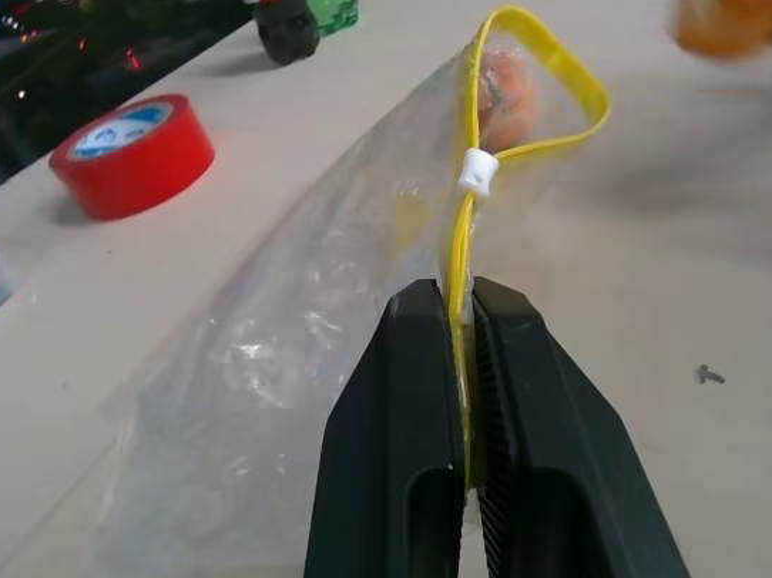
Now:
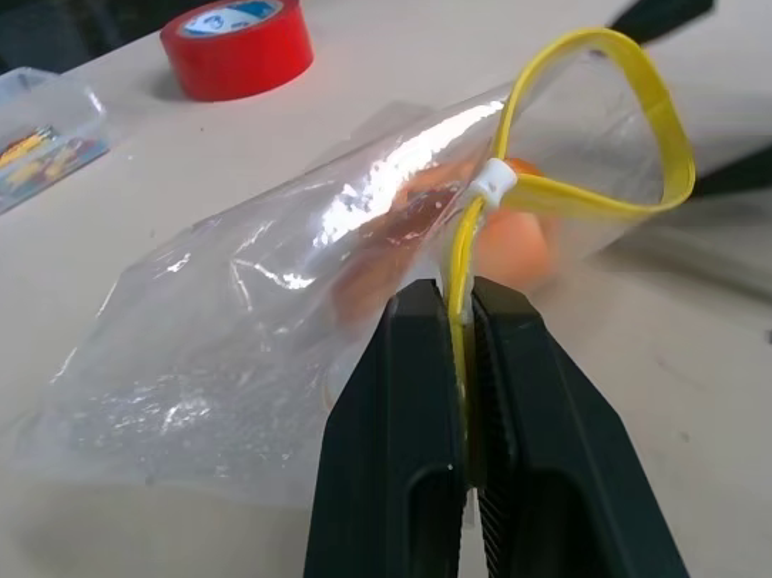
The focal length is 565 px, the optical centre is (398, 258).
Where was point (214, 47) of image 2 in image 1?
[109, 164]
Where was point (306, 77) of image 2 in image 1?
[210, 175]
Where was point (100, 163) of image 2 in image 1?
[4, 309]
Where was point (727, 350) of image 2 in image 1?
[664, 400]
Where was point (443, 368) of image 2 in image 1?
on the gripper
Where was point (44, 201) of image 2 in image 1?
out of view
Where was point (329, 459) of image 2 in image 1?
on the gripper
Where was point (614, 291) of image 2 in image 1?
hidden
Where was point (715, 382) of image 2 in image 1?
[660, 438]
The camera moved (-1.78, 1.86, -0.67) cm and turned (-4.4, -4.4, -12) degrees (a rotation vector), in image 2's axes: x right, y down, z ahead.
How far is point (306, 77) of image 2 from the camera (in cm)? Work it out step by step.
Same point in image 1: (210, 175)
Lens distortion: small
Corrected for the turn = (210, 175) rotated by (4.4, 4.4, 12) degrees = (280, 100)
Disparity in x = 280 - 306 = -26 px
Pixels from centre = 280 - 398 = -118 px
Depth = (focal length * move right - pixels from centre * move ahead) / disparity = (565 * (-1.78) - (-118) * (-0.67)) / (-26) = (-1005.7 - 79.06) / (-26) = -1084.76 / (-26) = 41.7 cm
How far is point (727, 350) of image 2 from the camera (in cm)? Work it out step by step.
Same point in image 1: (664, 400)
Lens distortion: small
Corrected for the turn = (664, 400) rotated by (4.4, 4.4, 12) degrees = (681, 417)
Disparity in y = 417 - 350 = 67 px
Pixels from centre = 417 - 258 = 159 px
Depth = (focal length * move down - pixels from centre * move ahead) / disparity = (565 * 1.86 - 159 * (-0.67)) / 67 = (1050.9 - (-106.53)) / 67 = 1157.43 / 67 = 17.3 cm
